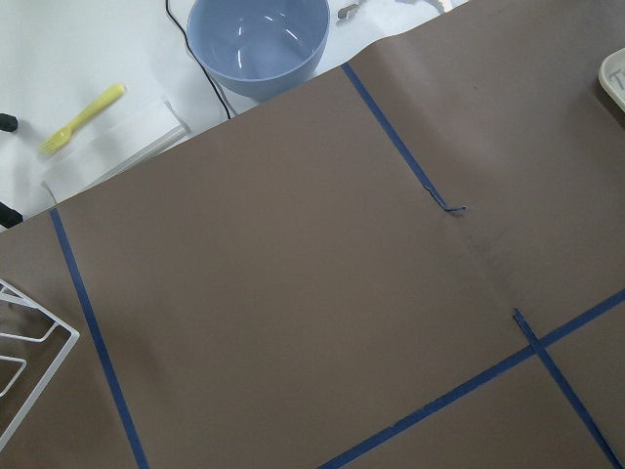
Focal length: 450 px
Depth estimate for point (112, 236), please.
A. 20.7 in
B. 43.2 in
-> A. 20.7 in
From where the camera is, is point (505, 48) the more distant one compared to point (193, 367)?
A. No
B. Yes
-> B. Yes
which one closer to camera, point (203, 446) or point (257, 184)?
A. point (257, 184)
B. point (203, 446)
-> B. point (203, 446)
Less than 36 in between the lens and point (223, 329)?
A. No
B. Yes
-> B. Yes
